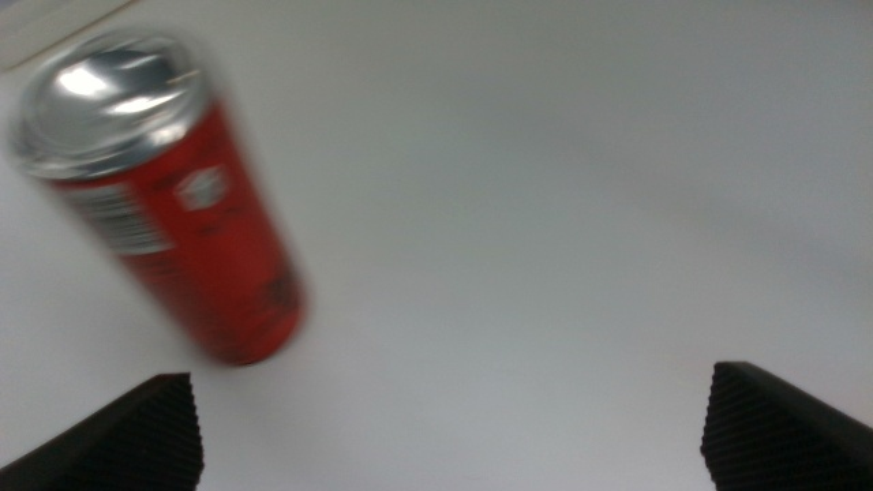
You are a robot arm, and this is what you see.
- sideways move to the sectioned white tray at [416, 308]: Not in this picture
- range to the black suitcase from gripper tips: No black suitcase visible
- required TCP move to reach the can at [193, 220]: Left: 0.088m, up: 0.009m, forward: 0.097m
